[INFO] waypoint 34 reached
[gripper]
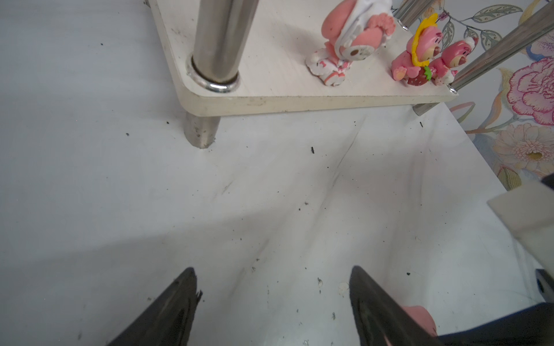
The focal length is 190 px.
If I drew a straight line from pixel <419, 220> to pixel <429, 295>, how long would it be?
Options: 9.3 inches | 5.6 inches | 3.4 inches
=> 3.4 inches
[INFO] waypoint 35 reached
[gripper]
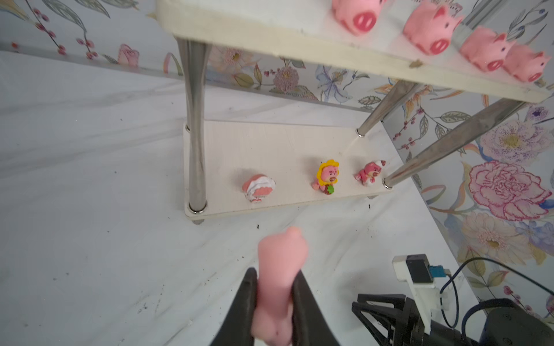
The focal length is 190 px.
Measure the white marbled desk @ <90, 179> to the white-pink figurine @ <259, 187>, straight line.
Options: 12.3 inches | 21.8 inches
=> 12.3 inches
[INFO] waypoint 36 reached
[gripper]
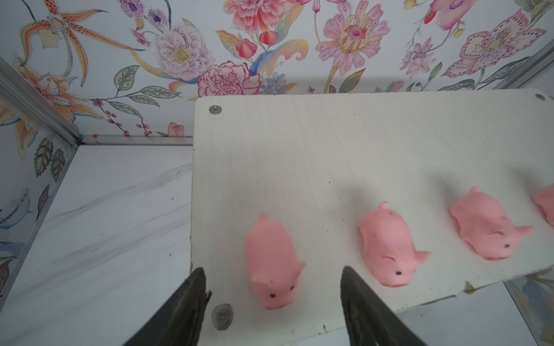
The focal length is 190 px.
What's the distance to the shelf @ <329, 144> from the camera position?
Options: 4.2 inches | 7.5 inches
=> 7.5 inches
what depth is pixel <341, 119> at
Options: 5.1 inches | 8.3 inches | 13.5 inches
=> 8.3 inches
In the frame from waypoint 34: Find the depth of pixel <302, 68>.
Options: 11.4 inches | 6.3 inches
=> 6.3 inches
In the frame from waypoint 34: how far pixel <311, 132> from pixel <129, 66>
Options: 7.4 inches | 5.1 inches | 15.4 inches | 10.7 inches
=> 7.4 inches
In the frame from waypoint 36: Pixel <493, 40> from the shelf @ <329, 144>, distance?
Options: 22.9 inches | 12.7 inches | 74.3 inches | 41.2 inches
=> 22.9 inches
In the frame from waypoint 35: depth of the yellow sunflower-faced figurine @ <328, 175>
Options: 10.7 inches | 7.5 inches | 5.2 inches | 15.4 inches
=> 15.4 inches
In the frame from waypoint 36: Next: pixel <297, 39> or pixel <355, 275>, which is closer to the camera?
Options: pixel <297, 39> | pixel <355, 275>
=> pixel <355, 275>
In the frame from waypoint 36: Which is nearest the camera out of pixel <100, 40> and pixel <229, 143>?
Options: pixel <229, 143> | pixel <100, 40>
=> pixel <229, 143>
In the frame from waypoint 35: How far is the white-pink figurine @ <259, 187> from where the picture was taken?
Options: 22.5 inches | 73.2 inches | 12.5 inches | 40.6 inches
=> 12.5 inches
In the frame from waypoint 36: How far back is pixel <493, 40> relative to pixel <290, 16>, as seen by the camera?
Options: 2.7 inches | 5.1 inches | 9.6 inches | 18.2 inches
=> 2.7 inches
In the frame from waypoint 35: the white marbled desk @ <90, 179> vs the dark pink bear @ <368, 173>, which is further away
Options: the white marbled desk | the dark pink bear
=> the dark pink bear
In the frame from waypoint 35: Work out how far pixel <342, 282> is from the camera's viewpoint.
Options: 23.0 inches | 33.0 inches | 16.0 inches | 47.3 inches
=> 16.0 inches
